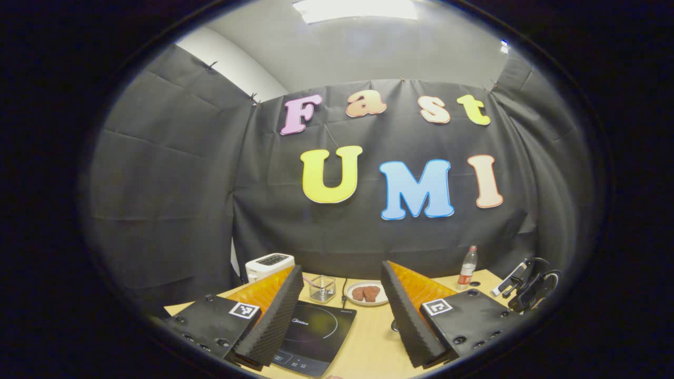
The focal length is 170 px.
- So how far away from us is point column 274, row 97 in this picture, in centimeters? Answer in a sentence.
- Measured from the camera, point column 274, row 97 is 202.6 cm away.
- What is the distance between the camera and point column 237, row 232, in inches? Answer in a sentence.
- From where the picture was taken, point column 237, row 232 is about 38.5 in away.
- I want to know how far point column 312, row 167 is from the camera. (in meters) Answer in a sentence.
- The z-distance from the camera to point column 312, row 167 is 0.931 m.
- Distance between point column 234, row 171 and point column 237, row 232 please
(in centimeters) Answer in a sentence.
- Measured point to point, point column 234, row 171 and point column 237, row 232 are 48.7 cm apart.
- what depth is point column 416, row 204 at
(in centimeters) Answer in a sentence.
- From the lens, point column 416, row 204 is about 76.5 cm away.
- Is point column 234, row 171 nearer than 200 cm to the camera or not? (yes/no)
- yes
